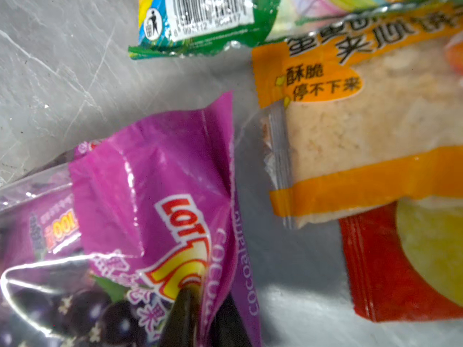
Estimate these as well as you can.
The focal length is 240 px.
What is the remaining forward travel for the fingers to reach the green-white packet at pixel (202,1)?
approximately 0.052 m

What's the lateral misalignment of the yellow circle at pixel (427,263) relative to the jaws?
right 0.084 m

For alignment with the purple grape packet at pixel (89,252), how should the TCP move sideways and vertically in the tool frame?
left 0.039 m, up 0.023 m

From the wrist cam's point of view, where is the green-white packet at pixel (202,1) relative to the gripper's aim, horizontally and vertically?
right 0.001 m, up 0.097 m

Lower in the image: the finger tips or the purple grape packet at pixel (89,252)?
the finger tips

